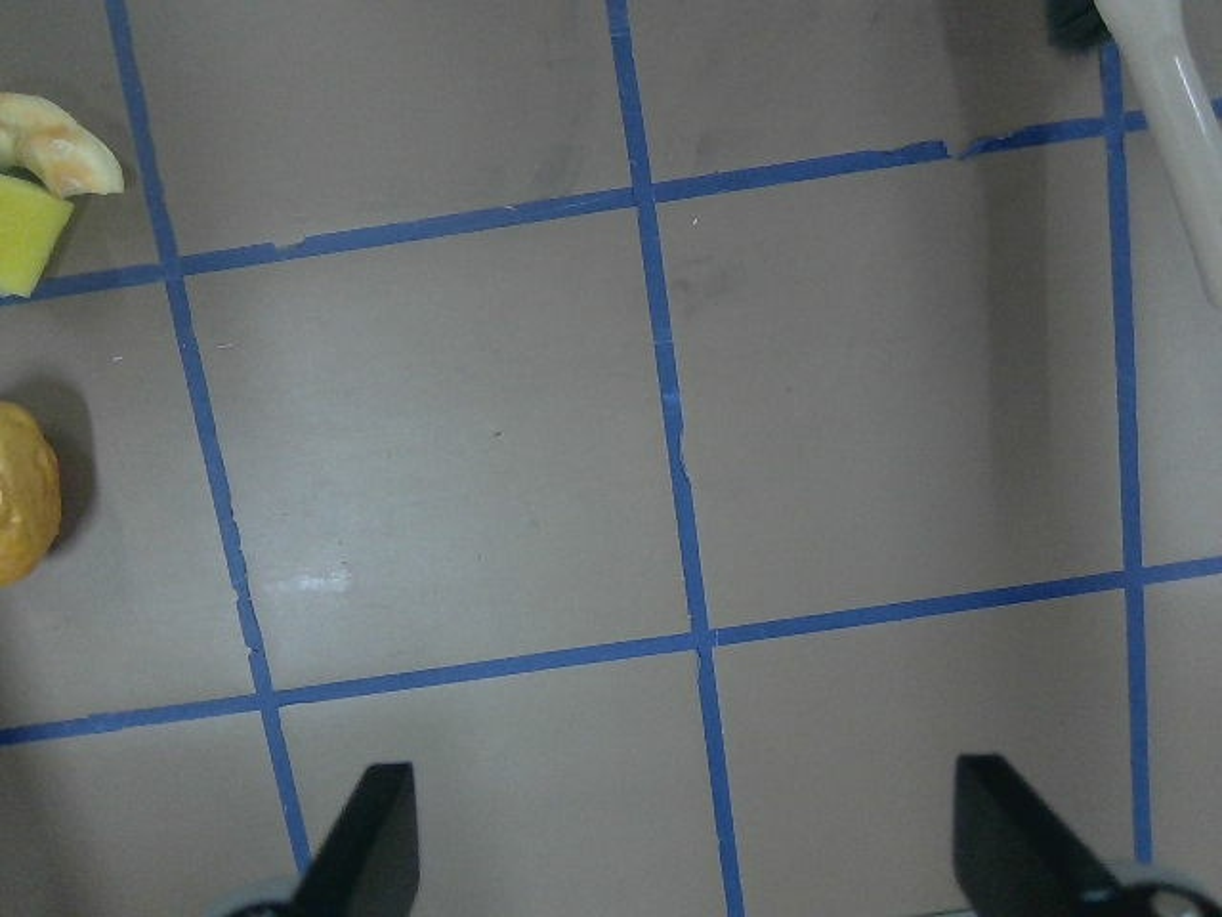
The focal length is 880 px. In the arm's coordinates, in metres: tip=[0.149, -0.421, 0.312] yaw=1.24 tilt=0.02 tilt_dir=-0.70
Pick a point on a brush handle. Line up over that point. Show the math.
Brush handle: pixel (1186, 123)
Spot straight below the gripper: (644, 499)
Error right in the picture ≈ 0.232 m
Error up in the picture ≈ 0.173 m
Picture right, in the arm's axes = (cos(yaw), sin(yaw)) = (cos(1.24), sin(1.24)) = (0.325, 0.946)
Picture up, in the arm's axes = (-sin(yaw), cos(yaw)) = (-0.946, 0.325)
Move = error right × picture right + error up × picture up = 0.232 × (0.325, 0.946) + 0.173 × (-0.946, 0.325) = (-0.088, 0.276) m
Goal = tip + move = (0.149, -0.421) + (-0.088, 0.276) = (0.061, -0.145) m
Distance to move = √((-0.088)² + 0.276²) = 0.290 m
Lined up before moving (within 0.02 m)? 0.290 ≥ 0.02, so no
